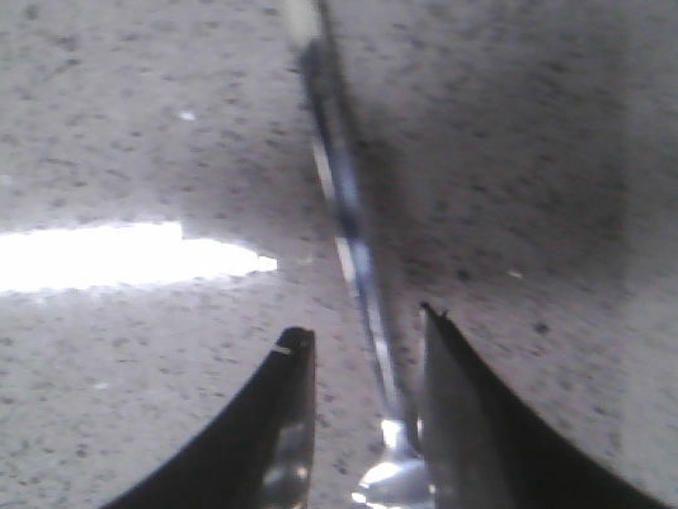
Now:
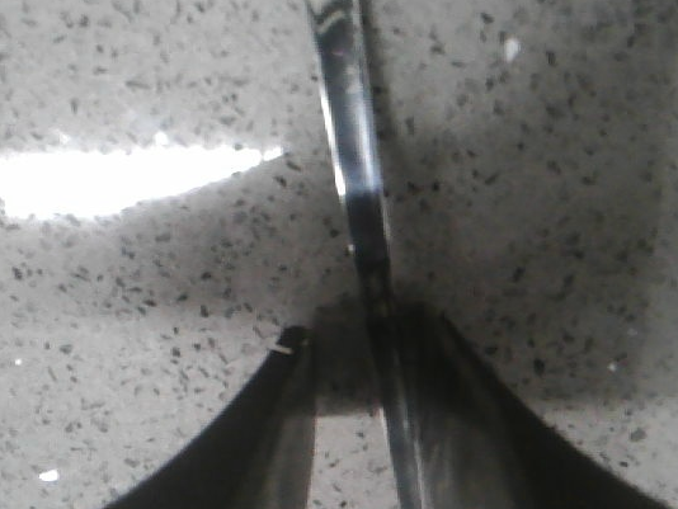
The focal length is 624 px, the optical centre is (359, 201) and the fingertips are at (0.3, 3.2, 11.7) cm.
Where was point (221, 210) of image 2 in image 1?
[230, 166]
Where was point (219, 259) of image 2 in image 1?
[229, 203]
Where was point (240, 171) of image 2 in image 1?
[241, 137]
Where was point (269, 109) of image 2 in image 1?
[259, 92]
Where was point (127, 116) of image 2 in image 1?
[162, 100]
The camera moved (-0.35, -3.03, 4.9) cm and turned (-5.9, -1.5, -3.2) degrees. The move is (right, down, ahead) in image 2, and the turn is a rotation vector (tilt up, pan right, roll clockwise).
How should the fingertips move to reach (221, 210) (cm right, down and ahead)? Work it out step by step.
In image 1: (230, 166)
Lens distortion: small
Without the rotation = (230, 166) rotated by (5.9, 1.5, 3.2) degrees = (250, 95)
Parallax in y = 95 − 210 = -115 px
Pixels from centre = 95 − 201 = -106 px
Depth = (focal length × move down − pixels from centre × move ahead) / parallax = (624 × (-3.03) − (-106) × 4.9) / (-115) = (-1890.72 − (-519.4)) / (-115) = -1371.32 / (-115) = 11.9 cm
Right of the camera = (x − centre x) × depth / focal length = (221 − 359) × 11.9 / 624 = -2.6 cm
Down from the camera = (y − centre y) × depth / focal length = (210 − 201) × 11.9 / 624 = 0.2 cm
Offset = (right, down, depth) − fingertips = (-2.6, 0.2, 11.9) − (0.3, 3.2, 11.7) = (-2.9, -3.0, 0.2) cm
Is that point where the fingertips would close? no
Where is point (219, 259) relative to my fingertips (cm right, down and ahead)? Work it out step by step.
In image 1: (229, 203)
Lens distortion: small
Without the rotation = (229, 203) rotated by (5.9, 1.5, 3.2) degrees = (247, 132)
Parallax in y = 132 − 259 = -127 px
Pixels from centre = 132 − 201 = -69 px
Depth = (focal length × move down − pixels from centre × move ahead) / parallax = (624 × (-3.03) − (-69) × 4.9) / (-127) = (-1890.72 − (-338.1)) / (-127) = -1552.62 / (-127) = 12.2 cm
Right of the camera = (x − centre x) × depth / focal length = (219 − 359) × 12.2 / 624 = -2.7 cm
Down from the camera = (y − centre y) × depth / focal length = (259 − 201) × 12.2 / 624 = 1.1 cm
Offset = (right, down, depth) − fingertips = (-2.7, 1.1, 12.2) − (0.3, 3.2, 11.7) = (-3.0, -2.1, 0.5) cm
Is that point where the fingertips would close? no
